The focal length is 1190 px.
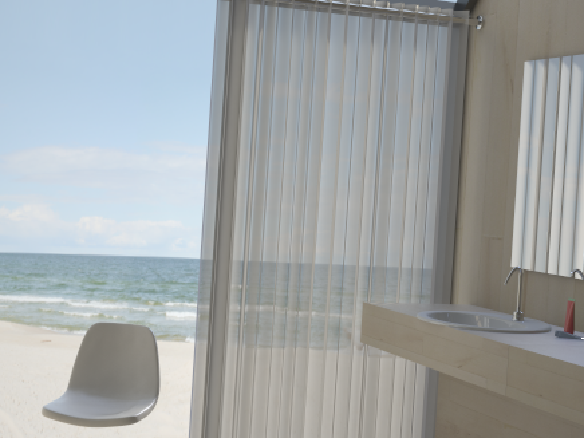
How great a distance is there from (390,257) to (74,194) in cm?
1020

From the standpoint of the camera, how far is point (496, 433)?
16.0ft

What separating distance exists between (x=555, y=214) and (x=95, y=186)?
10932 millimetres

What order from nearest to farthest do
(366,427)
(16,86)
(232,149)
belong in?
1. (232,149)
2. (366,427)
3. (16,86)

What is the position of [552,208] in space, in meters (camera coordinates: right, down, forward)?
(1.04, -0.04, 4.76)

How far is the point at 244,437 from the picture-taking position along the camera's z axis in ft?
16.8

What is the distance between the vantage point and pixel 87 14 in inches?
588

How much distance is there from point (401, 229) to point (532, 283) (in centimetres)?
67

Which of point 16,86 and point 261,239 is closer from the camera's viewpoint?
point 261,239

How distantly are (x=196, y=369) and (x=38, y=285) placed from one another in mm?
10317

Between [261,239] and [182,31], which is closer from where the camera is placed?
[261,239]

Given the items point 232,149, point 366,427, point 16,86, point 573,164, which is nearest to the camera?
point 573,164

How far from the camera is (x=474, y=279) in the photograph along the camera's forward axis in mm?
5349

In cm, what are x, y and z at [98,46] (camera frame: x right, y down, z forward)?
(-246, -220, 1499)

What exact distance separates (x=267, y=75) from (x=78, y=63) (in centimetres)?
1030

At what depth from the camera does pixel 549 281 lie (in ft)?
15.7

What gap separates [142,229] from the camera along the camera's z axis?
49.8 ft

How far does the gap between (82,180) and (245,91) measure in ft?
33.7

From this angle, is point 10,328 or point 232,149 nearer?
point 232,149

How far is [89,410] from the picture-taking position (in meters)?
4.44

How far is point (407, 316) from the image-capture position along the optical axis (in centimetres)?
478

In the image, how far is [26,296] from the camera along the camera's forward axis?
14941mm

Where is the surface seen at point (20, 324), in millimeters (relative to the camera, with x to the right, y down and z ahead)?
(-3417, 1330, 14940)
